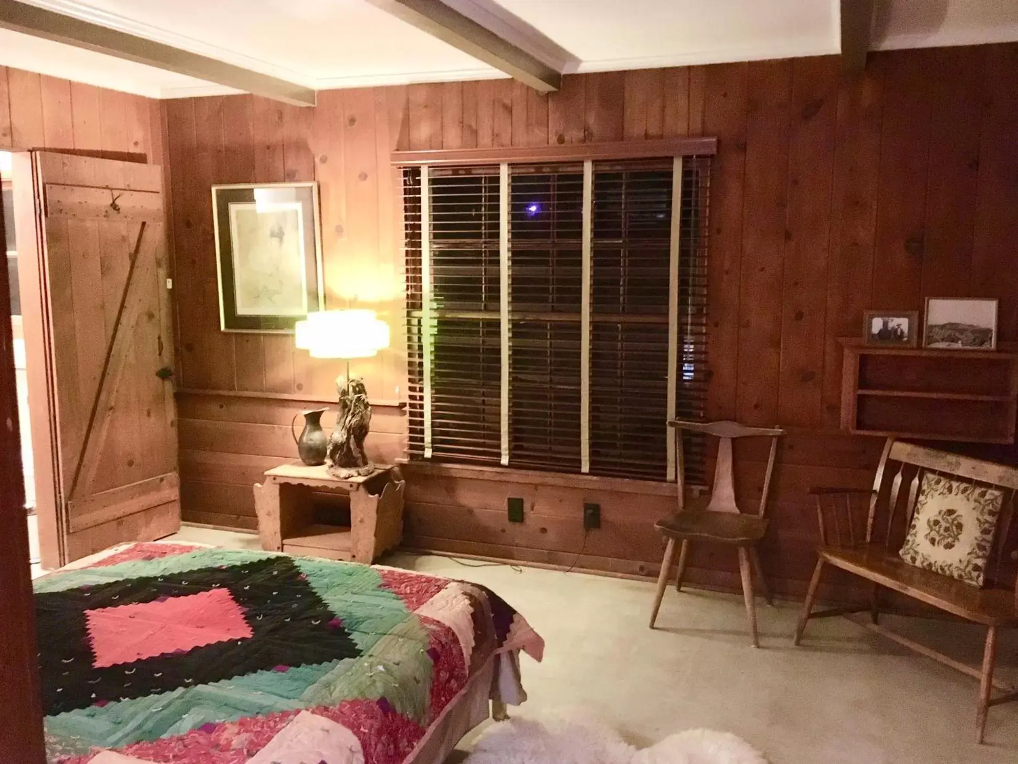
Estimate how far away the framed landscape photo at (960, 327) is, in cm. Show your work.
Endpoints: (923, 323), (997, 323)
Physical size ≈ 30.8 cm
Size in pixels = 997 - 923 = 74 px
Focal length ≈ 820 px
Depth = focal length * physical size / size in pixels = 820 * 30.8 / 74 = 341.3 cm
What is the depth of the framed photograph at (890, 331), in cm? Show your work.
Endpoints: (863, 328), (917, 329)
Physical size ≈ 23.2 cm
Size in pixels = sqrt((917 - 863)^2 + (329 - 328)^2) = 54 px
Depth = focal length * physical size / size in pixels = 820 * 23.2 / 54 = 352.3 cm
